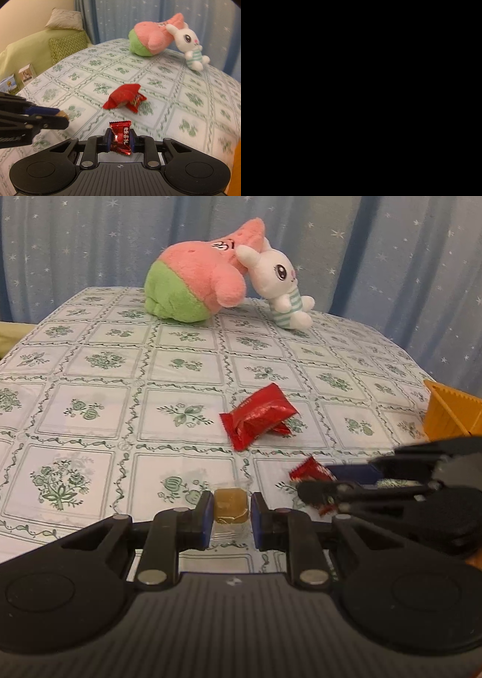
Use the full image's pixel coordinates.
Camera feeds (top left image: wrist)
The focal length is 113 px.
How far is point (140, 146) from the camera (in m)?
0.088
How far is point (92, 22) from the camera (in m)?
0.976
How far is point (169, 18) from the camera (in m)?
0.531
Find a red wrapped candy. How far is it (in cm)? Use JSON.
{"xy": [120, 138], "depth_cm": 13.1}
